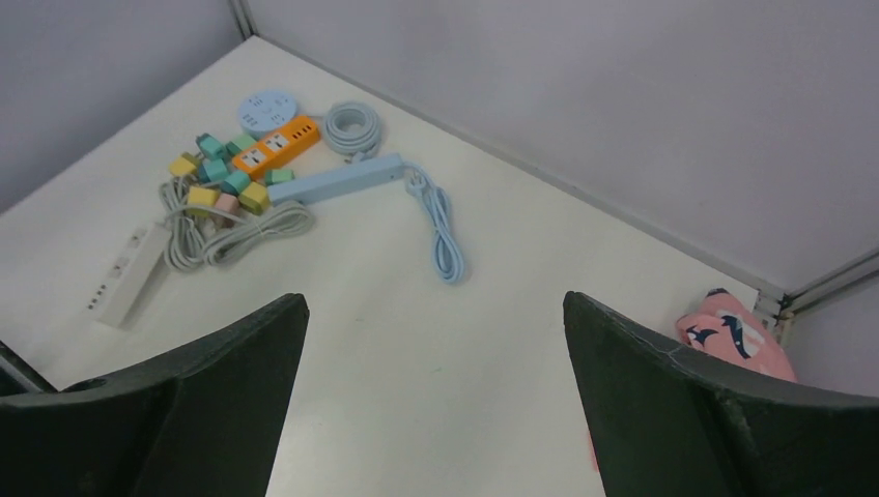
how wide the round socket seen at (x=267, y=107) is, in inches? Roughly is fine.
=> 4 inches, roughly.
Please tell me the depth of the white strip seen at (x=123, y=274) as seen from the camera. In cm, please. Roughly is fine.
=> Depth: 63 centimetres.
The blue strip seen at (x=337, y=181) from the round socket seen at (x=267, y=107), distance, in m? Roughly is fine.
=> Close to 0.23 metres.
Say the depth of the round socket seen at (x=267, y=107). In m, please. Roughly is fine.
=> About 0.83 metres.
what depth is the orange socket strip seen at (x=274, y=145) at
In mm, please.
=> Roughly 783 millimetres.
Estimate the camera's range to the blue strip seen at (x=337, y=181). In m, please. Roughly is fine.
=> Approximately 0.75 metres.
